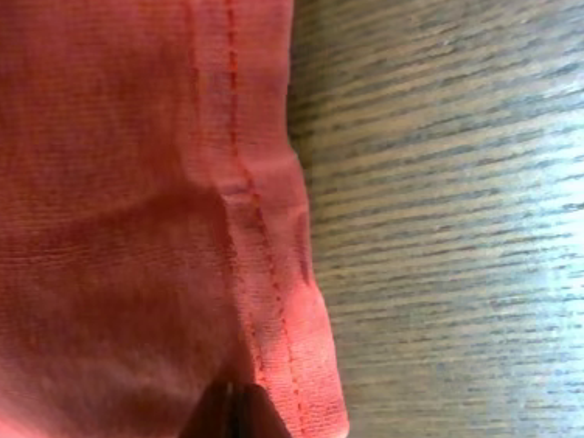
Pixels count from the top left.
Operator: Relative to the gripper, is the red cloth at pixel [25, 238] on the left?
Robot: Yes
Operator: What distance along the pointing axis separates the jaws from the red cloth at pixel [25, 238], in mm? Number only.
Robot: 8
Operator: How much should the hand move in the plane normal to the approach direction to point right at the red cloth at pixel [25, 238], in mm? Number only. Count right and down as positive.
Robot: [-36, -32]
